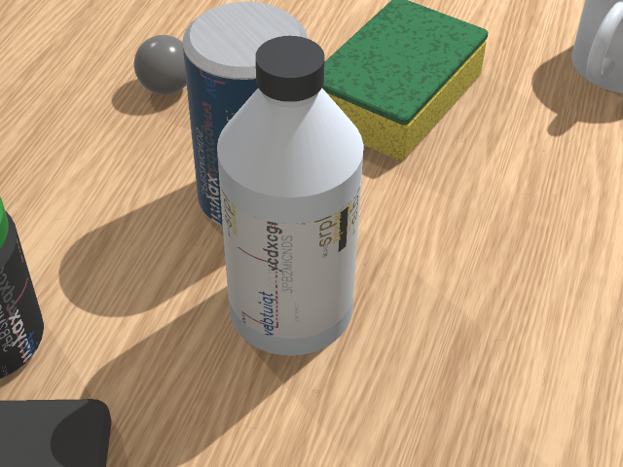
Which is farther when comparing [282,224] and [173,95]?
[173,95]

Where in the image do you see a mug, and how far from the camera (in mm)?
(584, 40), 687 mm

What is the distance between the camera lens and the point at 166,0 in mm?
758

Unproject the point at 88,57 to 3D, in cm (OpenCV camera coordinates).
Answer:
(-15.8, -12.4, 70.9)

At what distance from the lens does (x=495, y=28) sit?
73.9cm

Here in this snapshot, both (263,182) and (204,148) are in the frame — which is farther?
(204,148)

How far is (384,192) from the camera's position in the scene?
62.0 cm

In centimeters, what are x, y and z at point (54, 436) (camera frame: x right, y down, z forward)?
(-12.5, 9.8, 48.4)

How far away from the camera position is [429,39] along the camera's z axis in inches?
26.28

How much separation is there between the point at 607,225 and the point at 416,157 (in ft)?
0.414

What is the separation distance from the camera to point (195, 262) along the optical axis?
57.8cm

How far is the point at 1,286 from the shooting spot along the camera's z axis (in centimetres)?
47.7

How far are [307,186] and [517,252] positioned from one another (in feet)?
0.620

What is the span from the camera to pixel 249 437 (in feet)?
1.637

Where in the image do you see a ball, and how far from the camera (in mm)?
[161,64], 652 mm

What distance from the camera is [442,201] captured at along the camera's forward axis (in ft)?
2.016

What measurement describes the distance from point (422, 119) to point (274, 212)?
0.210 metres

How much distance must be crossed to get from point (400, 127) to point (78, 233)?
0.205 meters

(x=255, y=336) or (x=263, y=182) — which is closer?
(x=263, y=182)
